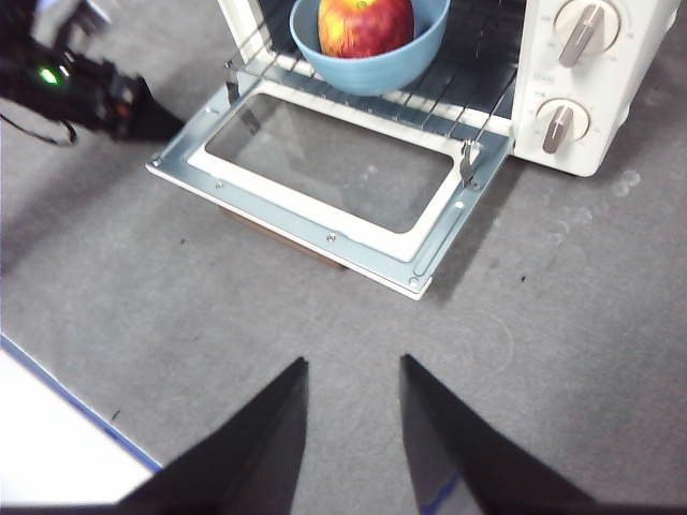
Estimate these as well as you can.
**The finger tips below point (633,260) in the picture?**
yes

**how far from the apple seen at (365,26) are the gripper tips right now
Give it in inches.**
around 12 inches

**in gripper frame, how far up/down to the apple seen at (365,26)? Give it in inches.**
up 4 inches

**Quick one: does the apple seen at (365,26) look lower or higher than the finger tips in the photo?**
higher

